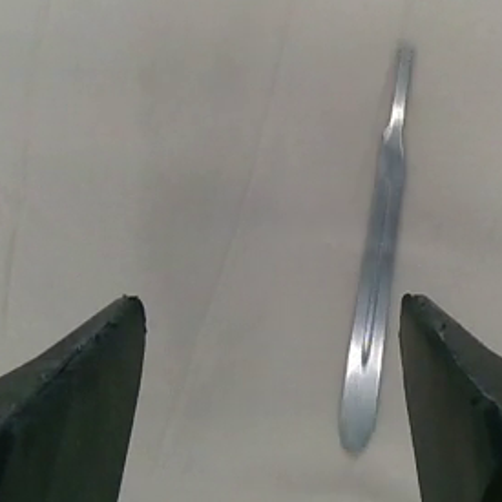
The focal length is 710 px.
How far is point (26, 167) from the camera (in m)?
0.252
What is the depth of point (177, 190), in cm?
24.2
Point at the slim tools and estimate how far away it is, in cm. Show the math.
Location: (376, 249)
Endpoints: (353, 453), (404, 42)
Size in the image = √((404 - 353)² + (453 - 42)²) = 414 px
Actual size ≈ 13.6 cm
Depth = focal length × actual size / size in the image = 710 × 13.6 / 414 = 23.3 cm
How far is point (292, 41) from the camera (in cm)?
23.0
